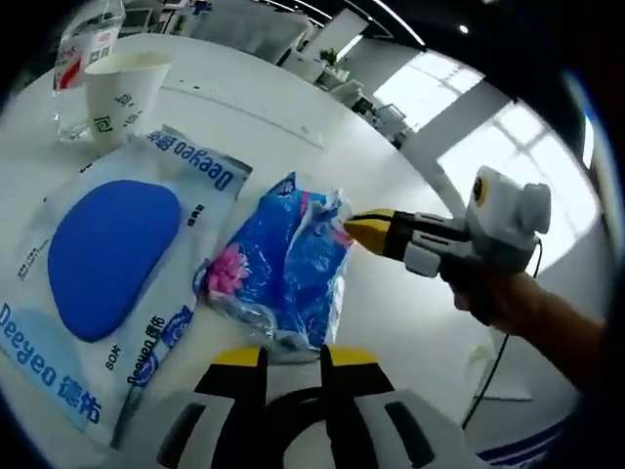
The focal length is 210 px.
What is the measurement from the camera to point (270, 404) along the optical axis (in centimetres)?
10.8

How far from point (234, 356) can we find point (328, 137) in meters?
0.345

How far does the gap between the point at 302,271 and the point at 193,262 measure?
76 millimetres

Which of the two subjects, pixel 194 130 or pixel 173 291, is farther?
pixel 194 130

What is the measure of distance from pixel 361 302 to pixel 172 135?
238mm

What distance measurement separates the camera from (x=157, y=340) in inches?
3.54

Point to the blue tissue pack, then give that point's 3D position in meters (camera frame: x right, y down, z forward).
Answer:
[283, 269], at (-0.013, 0.015, 0.139)

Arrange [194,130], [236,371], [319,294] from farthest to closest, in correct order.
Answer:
[194,130]
[319,294]
[236,371]

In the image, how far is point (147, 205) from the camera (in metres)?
0.114

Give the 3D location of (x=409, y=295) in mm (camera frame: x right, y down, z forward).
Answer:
(141, 65, 245)

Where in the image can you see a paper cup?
(122,88)

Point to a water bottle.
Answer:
(83, 59)

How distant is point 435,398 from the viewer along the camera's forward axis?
19.4 centimetres

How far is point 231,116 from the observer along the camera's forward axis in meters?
0.216

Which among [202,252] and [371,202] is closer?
[202,252]

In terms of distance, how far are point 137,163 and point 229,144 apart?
101mm

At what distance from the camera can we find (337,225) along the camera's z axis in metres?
0.180

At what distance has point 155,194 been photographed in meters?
0.120

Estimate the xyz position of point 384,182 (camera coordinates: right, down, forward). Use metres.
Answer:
(0.153, -0.123, 0.358)

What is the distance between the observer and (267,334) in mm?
132
